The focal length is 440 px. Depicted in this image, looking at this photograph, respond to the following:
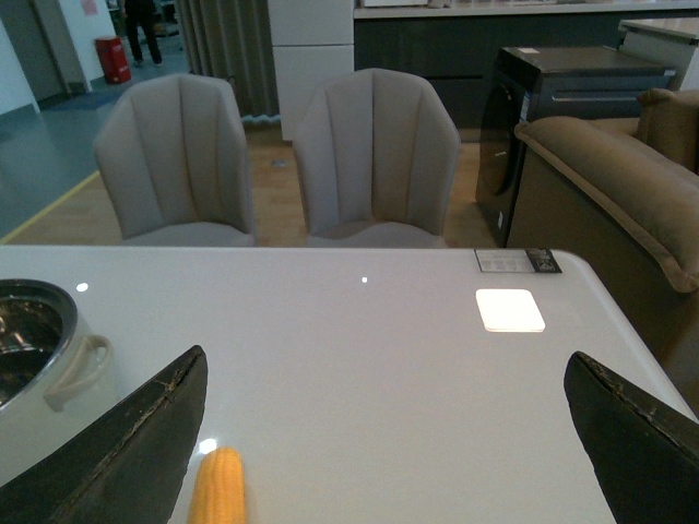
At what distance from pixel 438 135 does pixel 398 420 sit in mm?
835

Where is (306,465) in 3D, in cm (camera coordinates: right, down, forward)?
(-4.3, 19.6, 42.6)

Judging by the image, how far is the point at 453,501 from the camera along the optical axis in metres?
0.398

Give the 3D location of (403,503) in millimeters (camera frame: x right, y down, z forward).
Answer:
(49, 218, 398)

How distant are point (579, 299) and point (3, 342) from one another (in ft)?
2.382

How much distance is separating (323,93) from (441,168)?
14.47 inches

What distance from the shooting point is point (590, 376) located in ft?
0.299

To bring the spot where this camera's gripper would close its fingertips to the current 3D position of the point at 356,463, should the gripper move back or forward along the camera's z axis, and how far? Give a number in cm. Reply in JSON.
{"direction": "forward", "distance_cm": 32.9}

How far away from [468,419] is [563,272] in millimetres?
333

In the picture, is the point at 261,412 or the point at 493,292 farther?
the point at 493,292

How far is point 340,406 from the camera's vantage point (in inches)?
19.09

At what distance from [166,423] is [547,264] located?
0.706 metres

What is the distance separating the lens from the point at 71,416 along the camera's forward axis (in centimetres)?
38.1

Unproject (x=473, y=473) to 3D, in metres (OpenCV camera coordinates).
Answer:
(0.120, 0.200, 0.418)

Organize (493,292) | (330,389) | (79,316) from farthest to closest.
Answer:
(493,292)
(330,389)
(79,316)

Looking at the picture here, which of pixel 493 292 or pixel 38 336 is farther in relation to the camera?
pixel 493 292

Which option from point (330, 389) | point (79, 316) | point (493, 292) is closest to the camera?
point (79, 316)

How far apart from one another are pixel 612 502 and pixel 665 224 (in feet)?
3.545

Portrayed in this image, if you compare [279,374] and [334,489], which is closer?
[334,489]

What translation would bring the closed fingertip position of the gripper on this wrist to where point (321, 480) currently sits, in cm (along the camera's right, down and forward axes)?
(-3.5, 18.3, 31.4)

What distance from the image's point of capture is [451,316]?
605mm

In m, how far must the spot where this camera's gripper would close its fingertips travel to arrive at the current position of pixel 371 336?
0.479

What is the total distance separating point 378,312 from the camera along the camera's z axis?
2.007ft

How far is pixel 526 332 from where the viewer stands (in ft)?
1.894

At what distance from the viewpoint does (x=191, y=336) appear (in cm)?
58.5

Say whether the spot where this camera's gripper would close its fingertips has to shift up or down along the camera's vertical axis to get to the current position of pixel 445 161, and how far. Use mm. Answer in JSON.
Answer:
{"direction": "up", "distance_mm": 296}

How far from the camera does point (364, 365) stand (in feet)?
1.754
